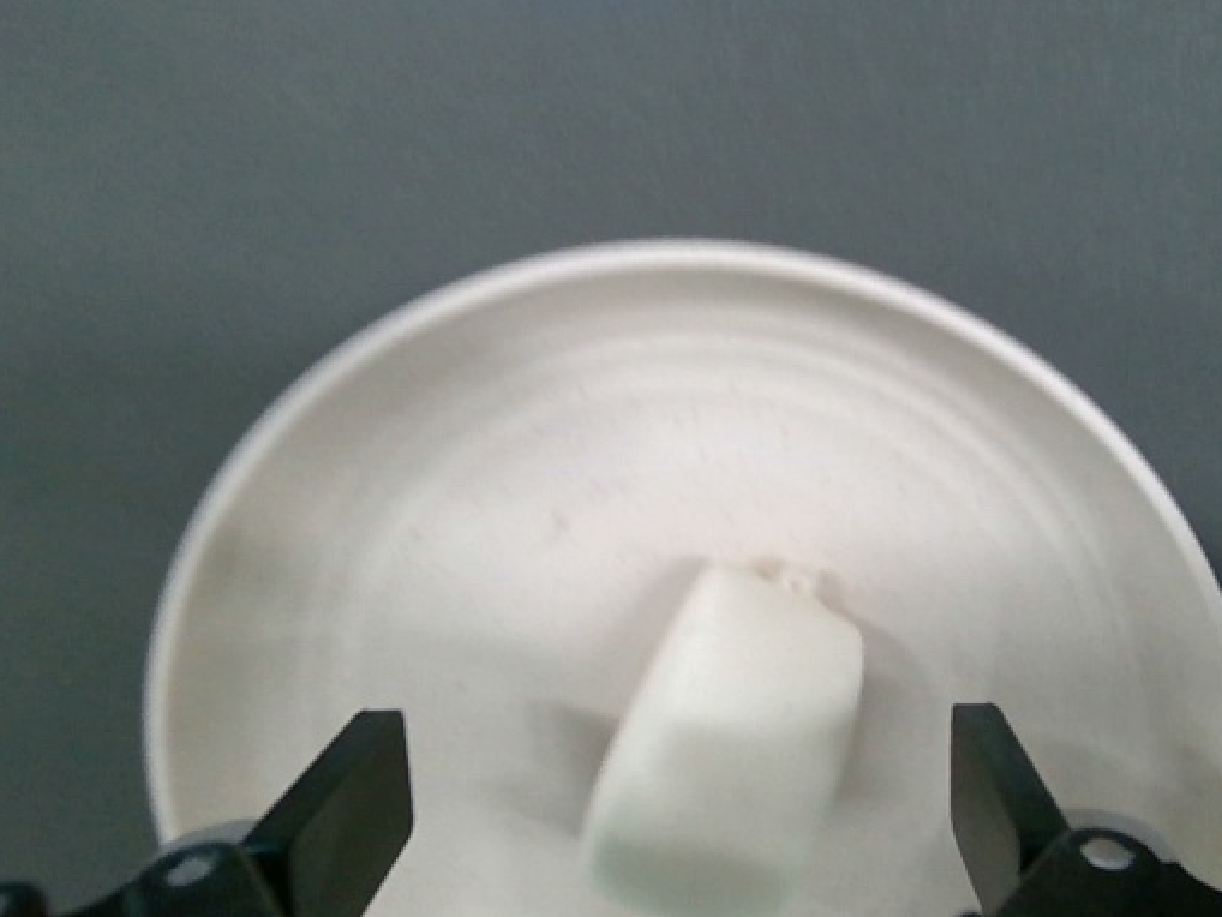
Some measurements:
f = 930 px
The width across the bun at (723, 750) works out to 4.2 cm.
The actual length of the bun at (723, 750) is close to 6.4 cm.
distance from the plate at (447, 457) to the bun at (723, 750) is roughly 7.7 cm
